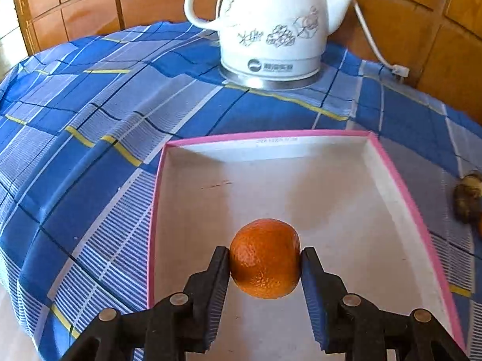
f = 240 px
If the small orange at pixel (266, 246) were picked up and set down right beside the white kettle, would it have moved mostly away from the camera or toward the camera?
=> away from the camera
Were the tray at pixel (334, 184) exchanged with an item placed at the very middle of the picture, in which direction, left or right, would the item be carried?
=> right
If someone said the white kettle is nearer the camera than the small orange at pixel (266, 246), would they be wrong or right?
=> wrong
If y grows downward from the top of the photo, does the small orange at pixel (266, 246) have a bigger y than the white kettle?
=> yes
